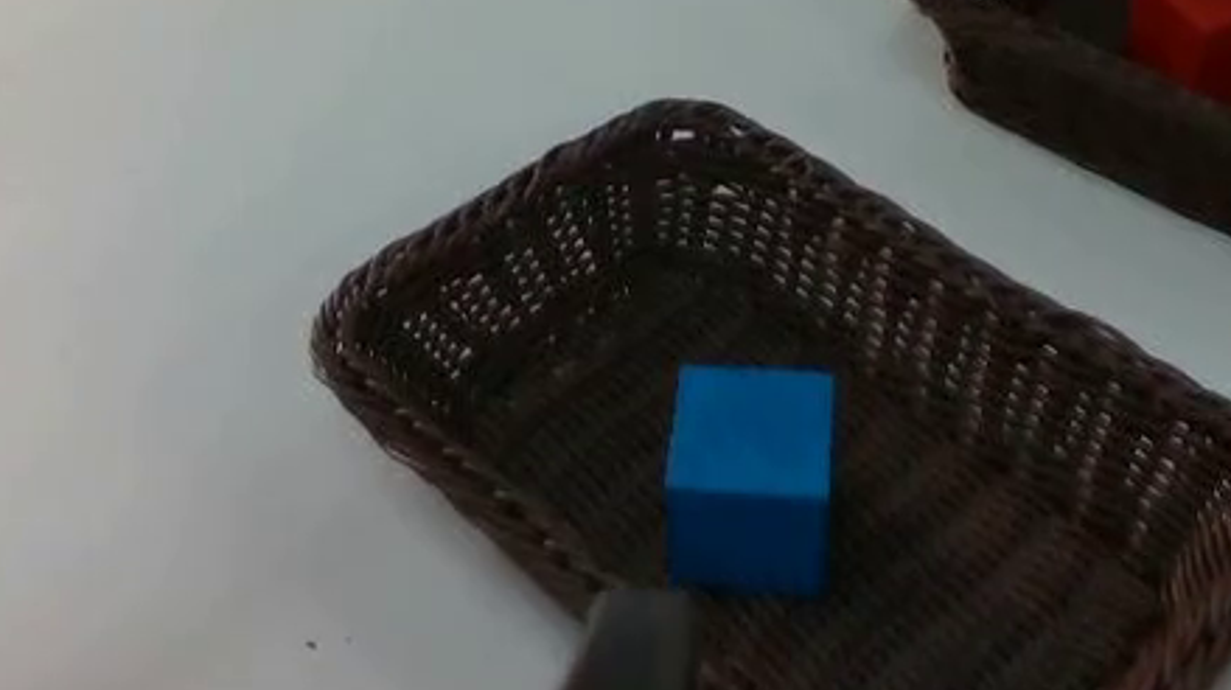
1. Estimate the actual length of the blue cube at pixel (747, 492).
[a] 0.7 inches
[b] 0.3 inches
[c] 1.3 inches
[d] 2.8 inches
[d]
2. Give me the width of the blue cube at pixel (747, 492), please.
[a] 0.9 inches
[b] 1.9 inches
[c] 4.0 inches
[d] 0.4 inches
[b]
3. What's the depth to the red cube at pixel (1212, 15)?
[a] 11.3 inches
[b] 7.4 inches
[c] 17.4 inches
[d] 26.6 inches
[d]
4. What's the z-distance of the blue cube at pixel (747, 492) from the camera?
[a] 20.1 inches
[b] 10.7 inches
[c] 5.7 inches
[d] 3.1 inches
[a]
